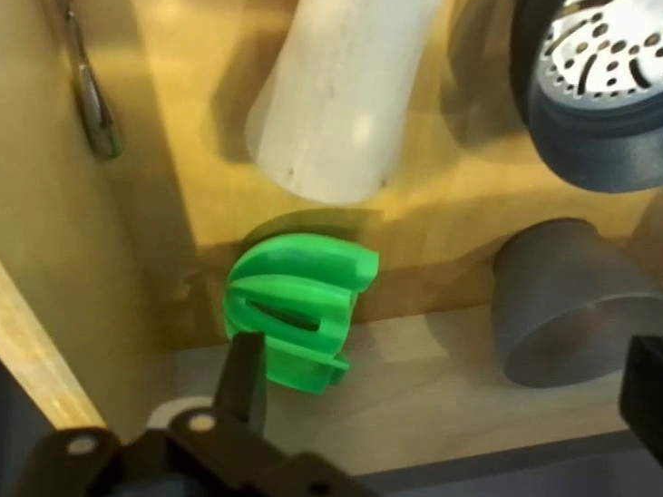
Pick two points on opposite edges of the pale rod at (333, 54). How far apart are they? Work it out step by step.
Physical size ≈ 3.3 cm
Opposite edges: (285, 38), (413, 82)
Size in pixels = √((413 - 285)² + (82 - 38)²) = 135 px
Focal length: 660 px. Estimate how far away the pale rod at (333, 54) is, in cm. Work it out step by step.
Depth = focal length × physical size / size in pixels = 660 × 3.3 / 135 = 16.1 cm
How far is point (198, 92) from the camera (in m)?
0.198
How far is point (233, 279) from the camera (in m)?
0.238
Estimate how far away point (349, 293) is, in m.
0.220
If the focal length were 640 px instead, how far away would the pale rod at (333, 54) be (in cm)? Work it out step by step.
Depth = focal length × physical size / size in pixels = 640 × 3.3 / 135 = 15.6 cm
